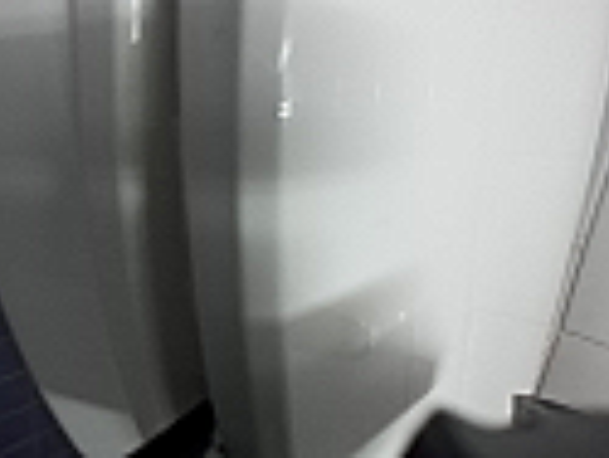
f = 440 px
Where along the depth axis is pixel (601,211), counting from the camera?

Approx. 0.374 m

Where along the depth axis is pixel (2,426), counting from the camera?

Approx. 0.522 m

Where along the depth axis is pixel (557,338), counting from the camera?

Approx. 0.413 m

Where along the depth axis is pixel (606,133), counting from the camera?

Approx. 0.364 m

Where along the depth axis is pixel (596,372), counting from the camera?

Approx. 0.395 m

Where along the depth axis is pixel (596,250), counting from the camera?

Approx. 0.380 m

